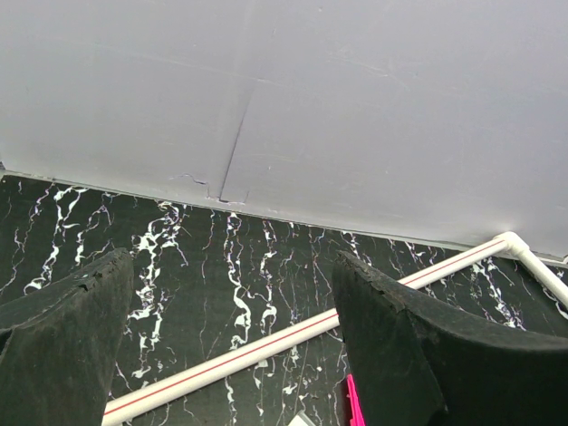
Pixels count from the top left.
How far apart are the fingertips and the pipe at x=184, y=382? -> My estimate: 35.8 cm.
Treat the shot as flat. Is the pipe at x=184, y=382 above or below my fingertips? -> The pipe at x=184, y=382 appears below the fingertips in the shot.
